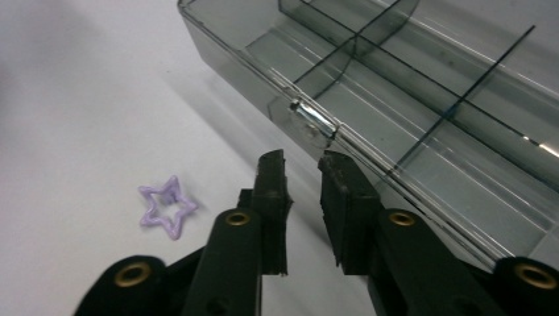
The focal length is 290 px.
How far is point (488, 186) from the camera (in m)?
0.13
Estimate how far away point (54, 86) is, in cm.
18.6
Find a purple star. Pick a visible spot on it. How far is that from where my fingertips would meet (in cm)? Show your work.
Where the fingertips would meet: pixel (301, 174), depth ~ 11.2 cm
Purple star: pixel (169, 194), depth ~ 14.6 cm
Forward = object depth - fingertip depth = 14.6 - 11.2 = 3.4 cm
Right of the fingertips ~ -6.5 cm
Down from the fingertips ~ 1.2 cm
Total distance = sqrt(forward**2 + right**2 + down**2) = sqrt(3.4**2 + (-6.5)**2 + 1.2**2) = 7.4 cm
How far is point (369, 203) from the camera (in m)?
0.07
